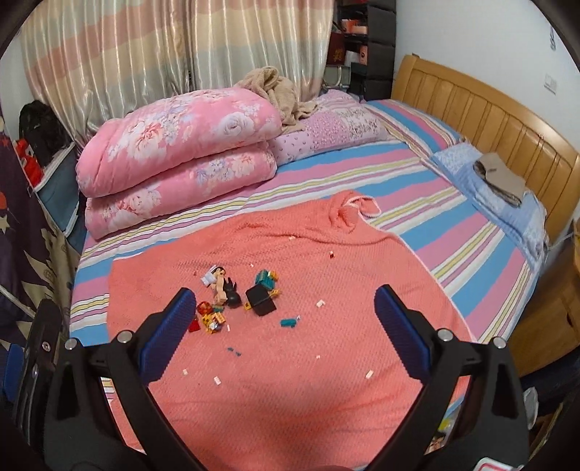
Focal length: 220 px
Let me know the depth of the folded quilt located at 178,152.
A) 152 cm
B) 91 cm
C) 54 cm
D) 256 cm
C
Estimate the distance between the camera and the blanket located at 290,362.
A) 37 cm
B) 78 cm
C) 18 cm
A
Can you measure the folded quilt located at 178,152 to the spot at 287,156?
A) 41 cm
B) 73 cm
A
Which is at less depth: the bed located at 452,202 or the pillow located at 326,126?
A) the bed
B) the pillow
A
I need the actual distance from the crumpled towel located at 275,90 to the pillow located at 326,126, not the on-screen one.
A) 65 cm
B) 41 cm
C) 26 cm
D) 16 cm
C
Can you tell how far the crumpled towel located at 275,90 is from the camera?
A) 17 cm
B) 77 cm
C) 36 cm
B
